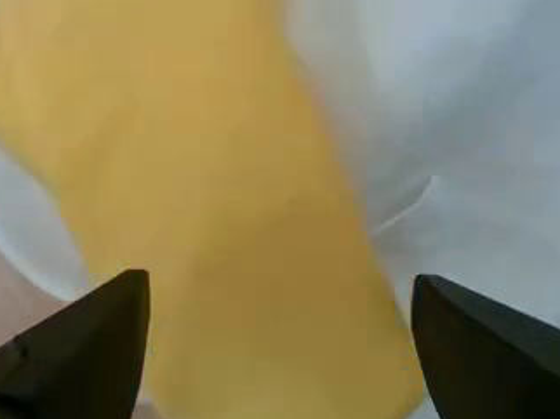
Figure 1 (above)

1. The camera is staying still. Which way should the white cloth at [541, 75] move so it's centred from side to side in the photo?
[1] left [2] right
[1] left
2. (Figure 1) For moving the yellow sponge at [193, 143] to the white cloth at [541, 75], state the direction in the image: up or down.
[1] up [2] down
[1] up
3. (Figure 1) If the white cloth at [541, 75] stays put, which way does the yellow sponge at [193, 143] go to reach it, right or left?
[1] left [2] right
[2] right
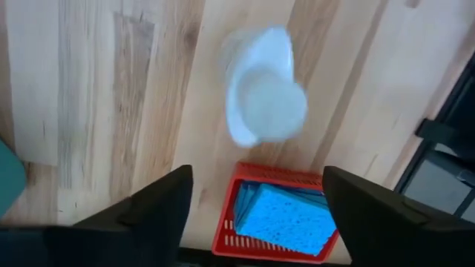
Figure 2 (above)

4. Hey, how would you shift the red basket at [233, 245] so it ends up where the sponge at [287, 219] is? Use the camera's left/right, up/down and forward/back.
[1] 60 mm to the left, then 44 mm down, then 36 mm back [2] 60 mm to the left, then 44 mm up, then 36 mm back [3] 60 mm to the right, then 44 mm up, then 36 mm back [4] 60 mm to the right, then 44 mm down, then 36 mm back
[3] 60 mm to the right, then 44 mm up, then 36 mm back
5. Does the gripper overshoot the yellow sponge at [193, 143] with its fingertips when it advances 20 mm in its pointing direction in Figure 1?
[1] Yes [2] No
[2] No
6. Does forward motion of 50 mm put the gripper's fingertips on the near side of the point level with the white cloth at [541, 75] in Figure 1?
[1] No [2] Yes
[1] No
